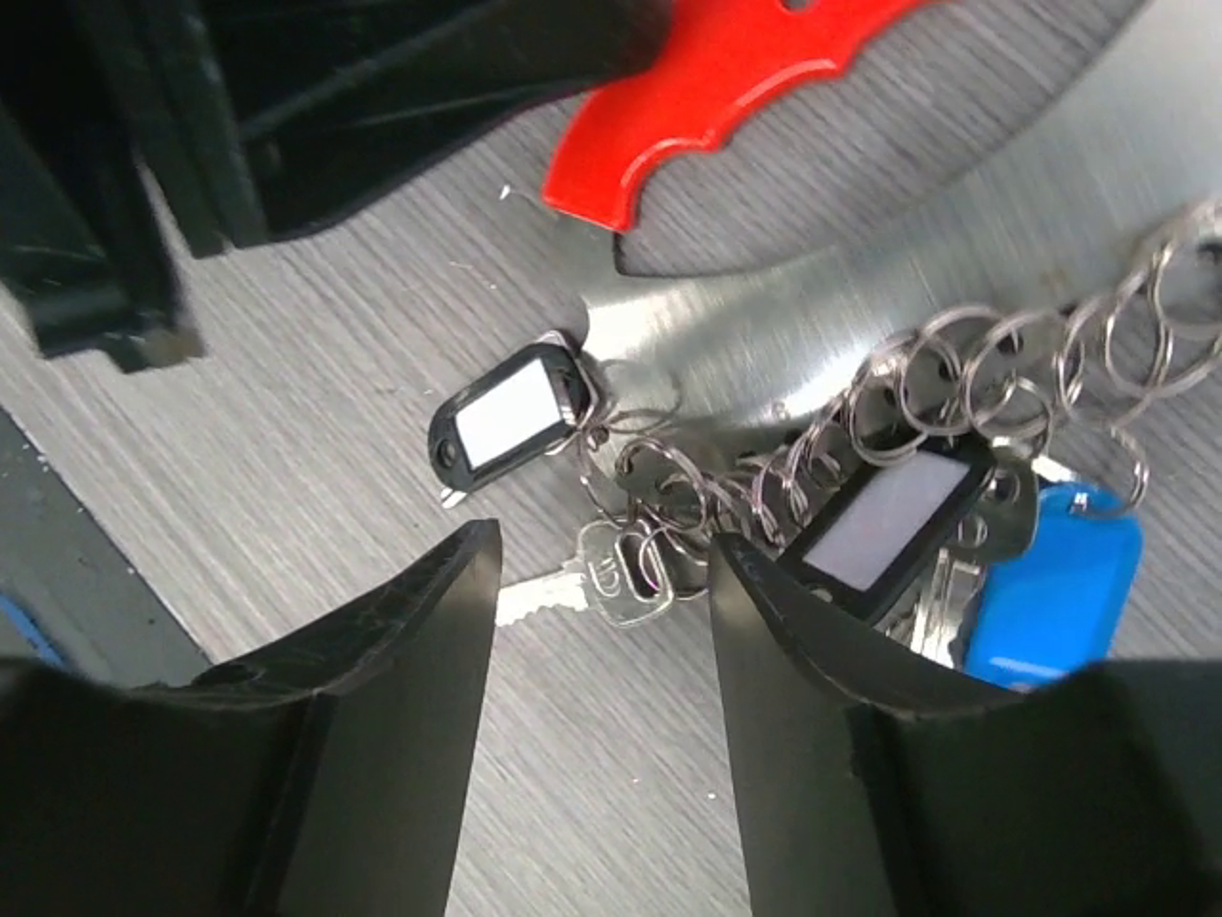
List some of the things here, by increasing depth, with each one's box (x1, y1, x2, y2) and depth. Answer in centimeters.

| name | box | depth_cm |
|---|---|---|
| metal key ring | [1102, 292, 1174, 426] | 12.4 |
| metal key ring | [1071, 424, 1149, 520] | 12.7 |
| black key tag | [779, 436, 997, 627] | 12.8 |
| silver key | [947, 451, 1039, 567] | 13.1 |
| metal key ring | [976, 376, 1056, 457] | 13.1 |
| metal key ring | [960, 309, 1065, 441] | 13.1 |
| metal blade red handle | [542, 0, 932, 231] | 13.2 |
| blue key tag | [964, 483, 1144, 690] | 13.4 |
| metal key ring | [844, 332, 928, 468] | 13.7 |
| silver key | [909, 548, 985, 669] | 14.3 |
| metal key ring | [615, 437, 710, 531] | 15.5 |
| black key tag | [428, 332, 600, 506] | 16.4 |
| silver key | [496, 522, 674, 627] | 17.1 |

